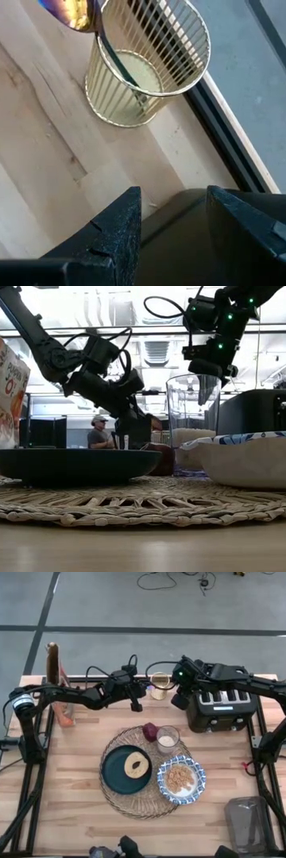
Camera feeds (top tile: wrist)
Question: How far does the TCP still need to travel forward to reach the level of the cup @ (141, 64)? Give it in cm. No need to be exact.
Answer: 20 cm

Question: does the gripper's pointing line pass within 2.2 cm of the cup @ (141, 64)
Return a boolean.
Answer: false

